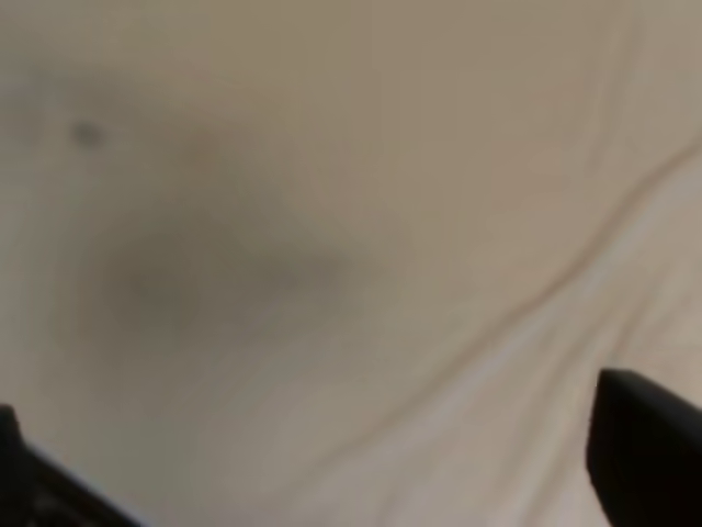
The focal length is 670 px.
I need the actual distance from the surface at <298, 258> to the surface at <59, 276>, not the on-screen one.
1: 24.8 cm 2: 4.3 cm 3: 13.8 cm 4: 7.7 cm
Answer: 3
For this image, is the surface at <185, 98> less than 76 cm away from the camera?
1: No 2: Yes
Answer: 2
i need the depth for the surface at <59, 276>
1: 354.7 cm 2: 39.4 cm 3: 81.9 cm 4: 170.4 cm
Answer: 2
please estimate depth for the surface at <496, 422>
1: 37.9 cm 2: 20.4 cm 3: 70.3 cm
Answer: 1
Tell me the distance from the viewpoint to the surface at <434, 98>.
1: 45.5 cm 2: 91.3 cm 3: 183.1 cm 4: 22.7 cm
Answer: 1
